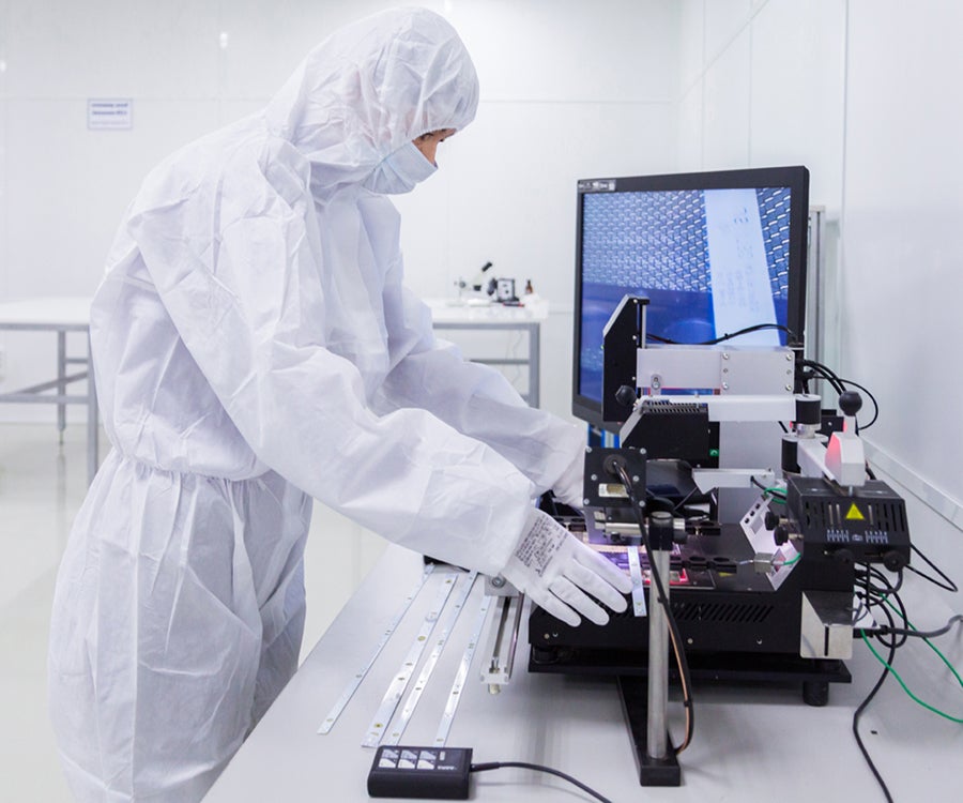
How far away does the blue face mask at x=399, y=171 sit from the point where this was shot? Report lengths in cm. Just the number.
208.0
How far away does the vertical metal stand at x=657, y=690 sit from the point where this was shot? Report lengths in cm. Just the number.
154.5
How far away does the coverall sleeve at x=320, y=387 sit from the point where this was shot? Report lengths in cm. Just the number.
170.9
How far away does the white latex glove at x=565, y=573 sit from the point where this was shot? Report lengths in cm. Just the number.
167.3
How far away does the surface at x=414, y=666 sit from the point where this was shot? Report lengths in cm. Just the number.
181.2
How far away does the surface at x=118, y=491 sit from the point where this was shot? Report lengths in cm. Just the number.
195.1
